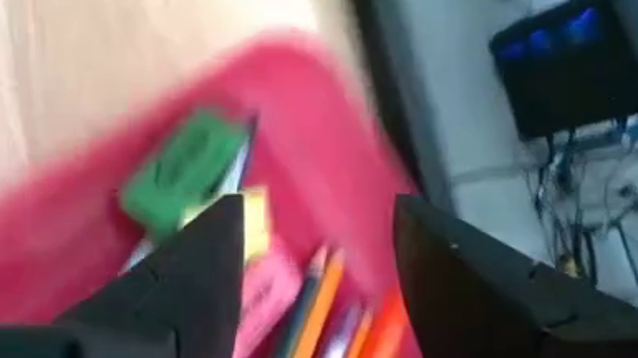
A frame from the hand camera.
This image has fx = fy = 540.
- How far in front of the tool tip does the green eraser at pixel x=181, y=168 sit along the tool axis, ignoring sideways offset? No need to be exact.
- 6 cm
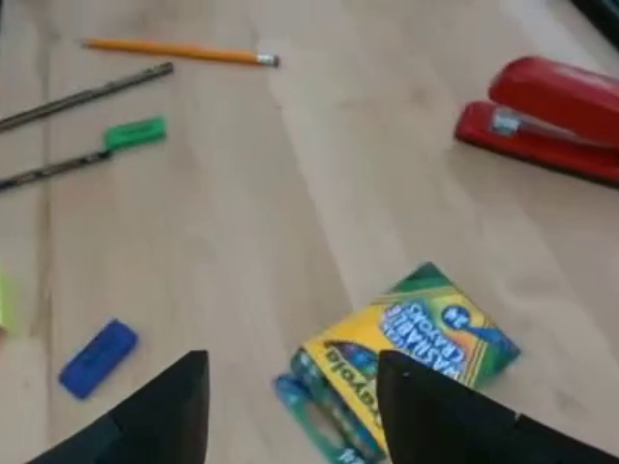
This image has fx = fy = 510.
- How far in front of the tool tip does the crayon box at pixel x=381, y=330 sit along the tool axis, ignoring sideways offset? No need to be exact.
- 16 cm
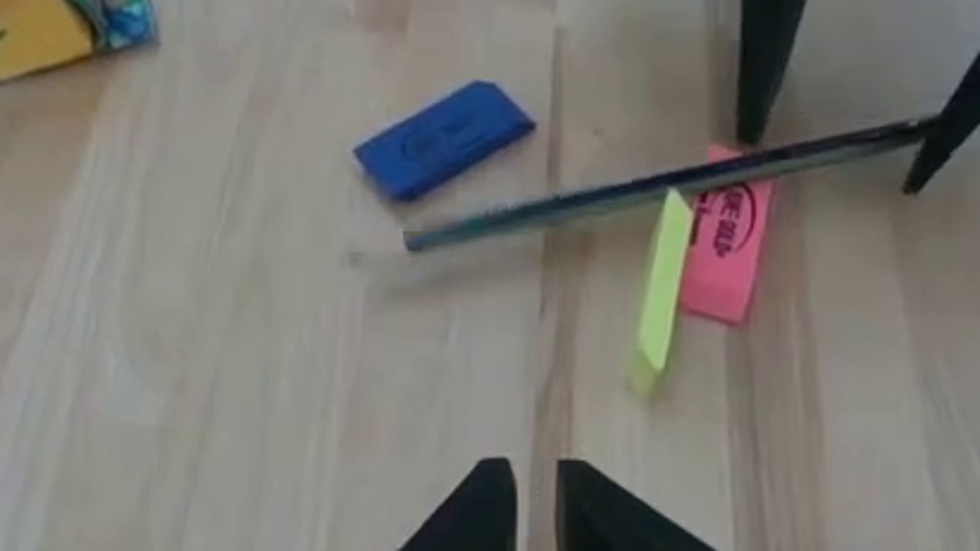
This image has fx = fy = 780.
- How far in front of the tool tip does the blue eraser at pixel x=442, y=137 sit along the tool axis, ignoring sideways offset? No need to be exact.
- 13 cm
